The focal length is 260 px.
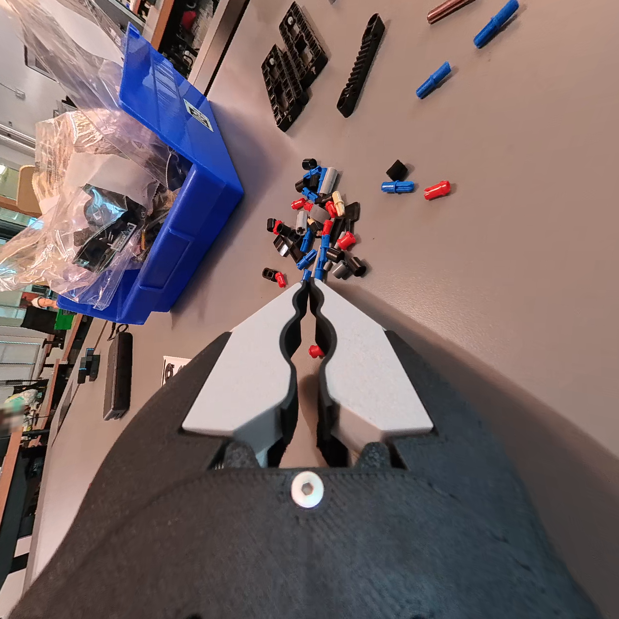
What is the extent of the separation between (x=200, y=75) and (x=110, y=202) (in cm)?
35.5

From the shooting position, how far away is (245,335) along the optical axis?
0.09 meters

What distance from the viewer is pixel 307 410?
0.15 meters

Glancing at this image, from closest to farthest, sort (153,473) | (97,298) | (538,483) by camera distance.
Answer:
(153,473)
(538,483)
(97,298)

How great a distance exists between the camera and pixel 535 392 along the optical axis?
0.272 feet

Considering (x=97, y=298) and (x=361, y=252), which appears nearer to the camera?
(x=361, y=252)

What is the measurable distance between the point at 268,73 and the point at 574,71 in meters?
0.24

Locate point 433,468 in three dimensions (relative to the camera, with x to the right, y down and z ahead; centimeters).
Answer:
(2.7, 3.4, 5.6)

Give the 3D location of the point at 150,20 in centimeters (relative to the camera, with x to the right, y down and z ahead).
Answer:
(-86.6, -157.8, 141.6)

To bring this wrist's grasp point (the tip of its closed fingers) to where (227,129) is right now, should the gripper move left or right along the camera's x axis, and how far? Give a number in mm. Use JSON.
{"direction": "left", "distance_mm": 97}

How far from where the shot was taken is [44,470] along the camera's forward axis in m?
0.98

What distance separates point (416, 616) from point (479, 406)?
73 millimetres

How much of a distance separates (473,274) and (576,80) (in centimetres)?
7.2

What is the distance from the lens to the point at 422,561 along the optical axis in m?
0.04

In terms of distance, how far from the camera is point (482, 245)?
101mm

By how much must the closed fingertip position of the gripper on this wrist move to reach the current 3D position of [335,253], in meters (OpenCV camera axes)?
(0.014, -0.015, -0.010)

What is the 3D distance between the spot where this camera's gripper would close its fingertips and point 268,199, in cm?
10.7

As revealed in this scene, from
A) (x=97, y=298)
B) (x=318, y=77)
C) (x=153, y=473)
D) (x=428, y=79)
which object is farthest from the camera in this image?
(x=97, y=298)

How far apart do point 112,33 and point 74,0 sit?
1.05 inches

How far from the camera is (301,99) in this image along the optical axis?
0.653 ft

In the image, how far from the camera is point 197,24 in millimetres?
3639

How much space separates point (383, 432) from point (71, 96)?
0.843 feet

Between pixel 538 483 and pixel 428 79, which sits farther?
pixel 428 79

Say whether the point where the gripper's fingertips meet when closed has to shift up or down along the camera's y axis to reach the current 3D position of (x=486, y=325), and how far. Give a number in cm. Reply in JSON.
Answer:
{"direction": "down", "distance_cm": 2.1}

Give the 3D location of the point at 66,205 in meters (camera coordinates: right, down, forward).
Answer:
(-0.229, -0.098, 0.245)

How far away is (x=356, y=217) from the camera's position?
0.14m
